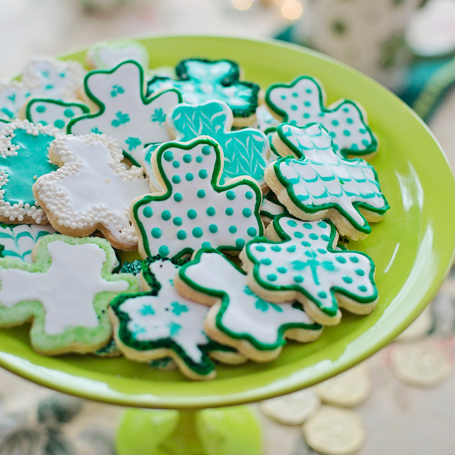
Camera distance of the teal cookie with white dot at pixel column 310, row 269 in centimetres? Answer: 41.1 centimeters
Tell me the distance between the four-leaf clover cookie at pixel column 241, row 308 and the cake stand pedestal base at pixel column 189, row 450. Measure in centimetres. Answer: 20.7 centimeters
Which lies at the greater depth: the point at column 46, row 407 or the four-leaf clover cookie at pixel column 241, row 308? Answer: The point at column 46, row 407
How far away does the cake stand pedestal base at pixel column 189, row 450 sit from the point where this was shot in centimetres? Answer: 57.2 centimeters
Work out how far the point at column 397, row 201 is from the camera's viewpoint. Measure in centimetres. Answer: 46.5 centimeters
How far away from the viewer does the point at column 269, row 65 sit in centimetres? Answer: 53.6 centimeters
